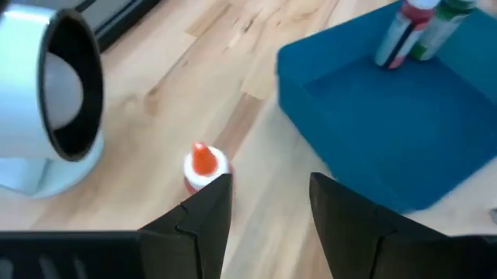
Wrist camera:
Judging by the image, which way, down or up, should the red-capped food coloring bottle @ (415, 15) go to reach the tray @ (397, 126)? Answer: down
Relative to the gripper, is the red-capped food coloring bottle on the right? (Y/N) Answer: Y
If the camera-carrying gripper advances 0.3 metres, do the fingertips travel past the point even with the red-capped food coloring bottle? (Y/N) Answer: Y
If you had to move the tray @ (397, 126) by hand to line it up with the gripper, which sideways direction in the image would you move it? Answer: left
